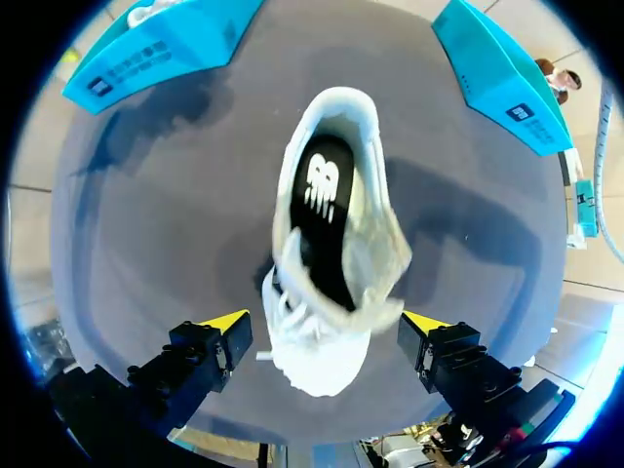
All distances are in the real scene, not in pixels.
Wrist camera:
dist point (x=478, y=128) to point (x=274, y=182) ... 36 cm.
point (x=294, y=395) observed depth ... 23 cm.
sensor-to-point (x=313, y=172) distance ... 17 cm.
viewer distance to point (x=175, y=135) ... 19 cm.
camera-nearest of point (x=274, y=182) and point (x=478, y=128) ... Point (x=274, y=182).
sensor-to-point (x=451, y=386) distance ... 5 cm.
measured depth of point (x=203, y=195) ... 20 cm.
